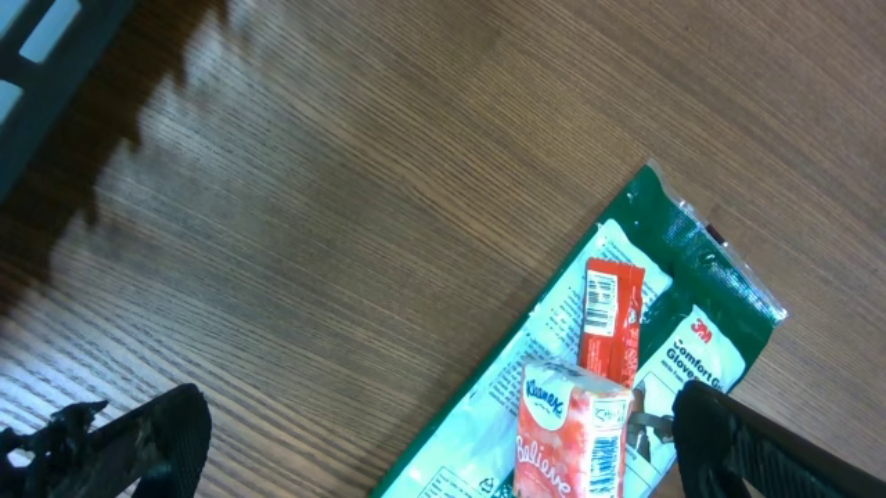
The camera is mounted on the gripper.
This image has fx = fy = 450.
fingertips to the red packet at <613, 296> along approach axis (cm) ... 12.9
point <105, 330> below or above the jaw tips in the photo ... above
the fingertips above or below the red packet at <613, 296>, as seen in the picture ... below
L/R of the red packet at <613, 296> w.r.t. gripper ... right
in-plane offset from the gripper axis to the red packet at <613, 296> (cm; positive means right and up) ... (8.9, -5.2)
